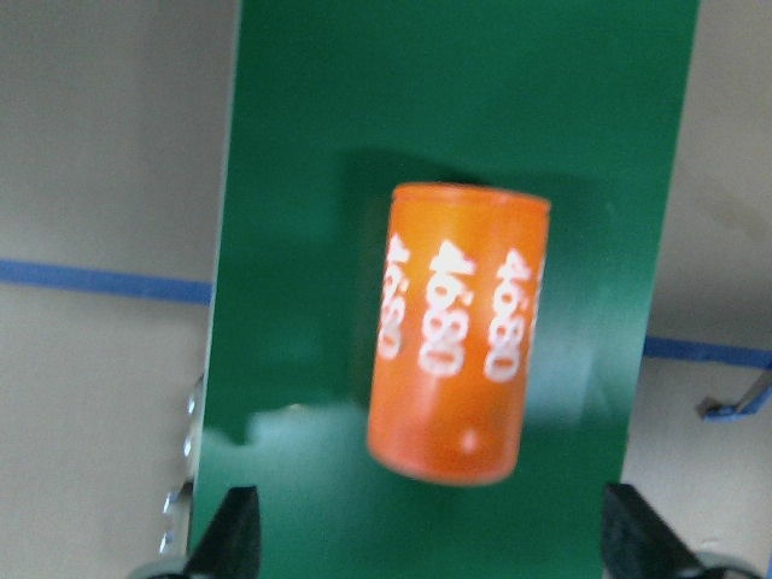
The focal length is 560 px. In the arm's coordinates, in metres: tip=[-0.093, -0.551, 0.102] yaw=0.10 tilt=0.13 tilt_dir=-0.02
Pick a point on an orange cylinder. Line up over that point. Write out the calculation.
Orange cylinder: pixel (467, 244)
Spot straight below the gripper: (414, 450)
Error right in the image ≈ 0.009 m
Error up in the image ≈ 0.071 m
Image right, in the arm's axes = (cos(yaw), sin(yaw)) = (cos(0.10), sin(0.10)) = (0.995, 0.100)
Image up, in the arm's axes = (-sin(yaw), cos(yaw)) = (-0.100, 0.995)
Move = error right × image right + error up × image up = 0.009 × (0.995, 0.100) + 0.071 × (-0.100, 0.995) = (0.002, 0.072) m
New position = tip + move = (-0.093, -0.551) + (0.002, 0.072) = (-0.091, -0.479) m
Length of the move = √(0.002² + 0.072²) = 0.072 m
Already lined up (within 0.02 m)? 0.072 ≥ 0.02, so no
